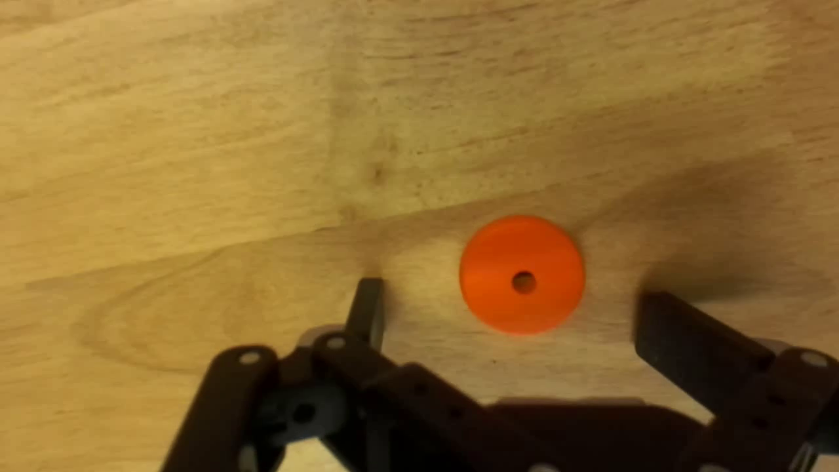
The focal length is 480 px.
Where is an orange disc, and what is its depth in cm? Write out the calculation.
Pixel: (501, 262)
Edges: (459, 275), (585, 275)
Apparent size = 585 - 459 = 126 px
Actual size ≈ 3.6 cm
Distance = focal length · actual size / apparent size = 480 · 3.6 / 126 = 13.7 cm
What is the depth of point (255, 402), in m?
0.094
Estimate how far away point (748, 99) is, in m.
0.134
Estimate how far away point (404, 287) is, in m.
0.155
